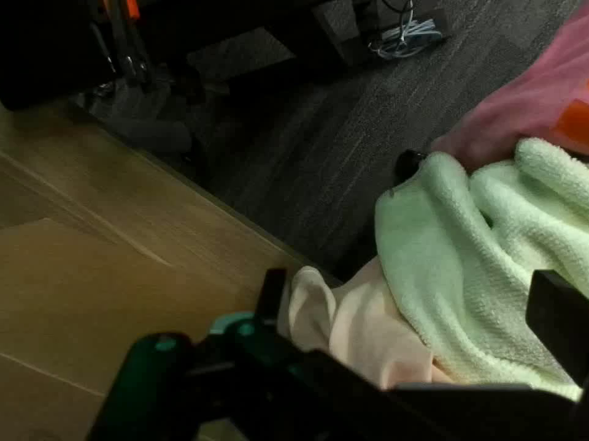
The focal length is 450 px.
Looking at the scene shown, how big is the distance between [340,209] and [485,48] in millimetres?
562

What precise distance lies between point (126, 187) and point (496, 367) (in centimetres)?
52.8

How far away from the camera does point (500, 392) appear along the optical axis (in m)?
0.092

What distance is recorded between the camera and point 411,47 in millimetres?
837

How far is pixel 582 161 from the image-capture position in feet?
0.616

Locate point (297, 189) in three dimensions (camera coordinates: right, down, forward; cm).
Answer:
(1.1, -8.9, 129.7)

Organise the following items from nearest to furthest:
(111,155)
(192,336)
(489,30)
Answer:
(192,336)
(111,155)
(489,30)

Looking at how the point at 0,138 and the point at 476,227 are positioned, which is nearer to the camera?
the point at 476,227

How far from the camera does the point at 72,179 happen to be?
2.062 ft

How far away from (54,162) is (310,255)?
2.652 feet

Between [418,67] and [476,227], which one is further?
[418,67]

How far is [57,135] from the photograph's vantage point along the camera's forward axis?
62.0cm

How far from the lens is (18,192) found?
649 millimetres

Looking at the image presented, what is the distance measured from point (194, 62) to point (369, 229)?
26.86 inches

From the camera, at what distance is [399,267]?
27.8 centimetres

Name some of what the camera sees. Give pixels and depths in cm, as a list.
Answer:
- rumpled cloth (464, 264): 22.6 cm

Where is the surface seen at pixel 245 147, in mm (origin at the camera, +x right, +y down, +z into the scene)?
(-138, -210, 1304)

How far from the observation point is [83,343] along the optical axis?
42.0 cm
